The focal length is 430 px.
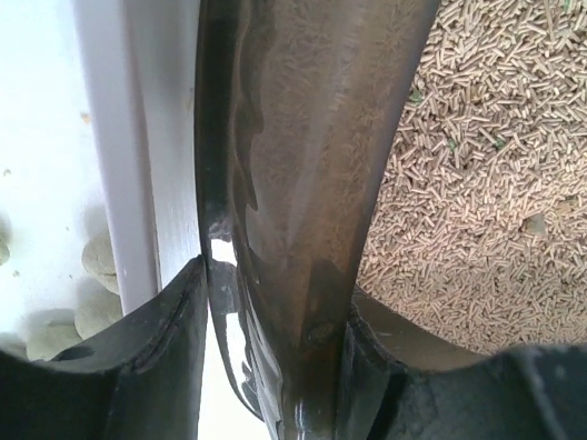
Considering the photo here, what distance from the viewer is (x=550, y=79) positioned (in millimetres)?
167

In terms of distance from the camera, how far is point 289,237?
0.10 m

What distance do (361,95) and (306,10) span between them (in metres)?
0.02

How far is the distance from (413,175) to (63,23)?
14.0cm

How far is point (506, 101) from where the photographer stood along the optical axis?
6.55 inches

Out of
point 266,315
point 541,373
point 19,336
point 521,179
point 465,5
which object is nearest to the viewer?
point 541,373

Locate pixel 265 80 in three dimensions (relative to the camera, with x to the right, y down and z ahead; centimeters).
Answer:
(-0.6, -3.0, 9.2)

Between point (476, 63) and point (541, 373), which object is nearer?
point (541, 373)

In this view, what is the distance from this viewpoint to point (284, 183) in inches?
3.88

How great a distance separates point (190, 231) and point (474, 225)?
121 mm

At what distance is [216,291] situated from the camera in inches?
5.53

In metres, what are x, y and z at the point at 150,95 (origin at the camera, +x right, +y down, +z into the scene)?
(-0.056, -0.049, 0.166)

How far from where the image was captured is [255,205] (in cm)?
10.7

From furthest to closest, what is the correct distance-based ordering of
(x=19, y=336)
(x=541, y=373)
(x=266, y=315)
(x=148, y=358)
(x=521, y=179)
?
1. (x=19, y=336)
2. (x=521, y=179)
3. (x=266, y=315)
4. (x=148, y=358)
5. (x=541, y=373)

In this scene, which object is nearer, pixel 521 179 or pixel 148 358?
pixel 148 358

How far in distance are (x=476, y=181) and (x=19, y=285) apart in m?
0.21

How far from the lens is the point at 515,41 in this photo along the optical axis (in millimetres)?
159

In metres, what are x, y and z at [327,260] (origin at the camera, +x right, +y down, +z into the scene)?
(0.008, 0.009, 0.099)

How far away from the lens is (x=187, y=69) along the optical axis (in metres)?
0.17

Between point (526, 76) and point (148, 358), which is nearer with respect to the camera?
point (148, 358)

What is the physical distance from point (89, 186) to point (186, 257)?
2.03 inches

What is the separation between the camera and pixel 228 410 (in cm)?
27.7

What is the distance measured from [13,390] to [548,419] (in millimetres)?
49
